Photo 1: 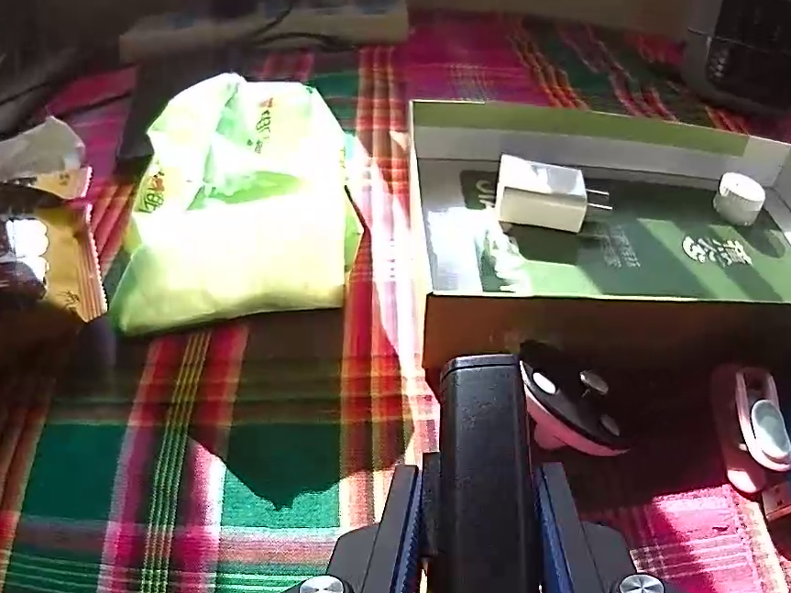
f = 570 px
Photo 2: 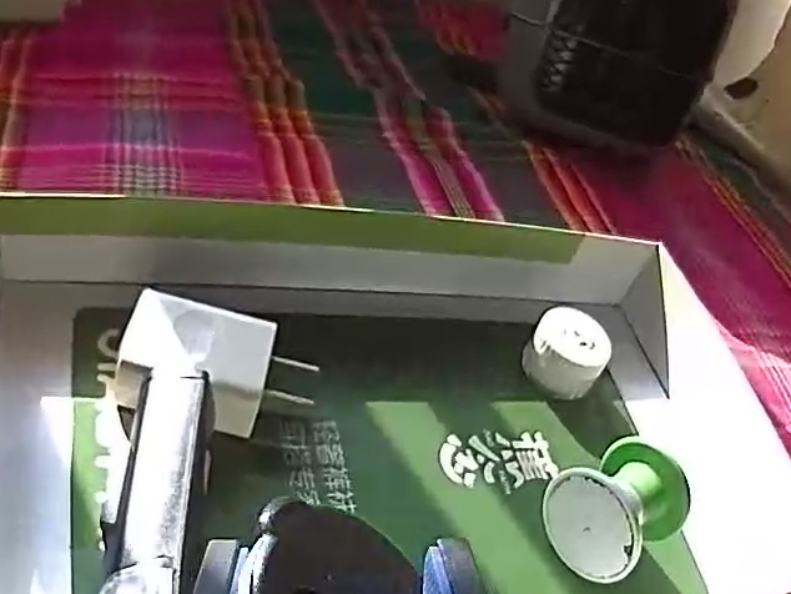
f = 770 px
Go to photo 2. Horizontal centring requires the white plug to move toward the right.
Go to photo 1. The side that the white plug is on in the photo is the right.
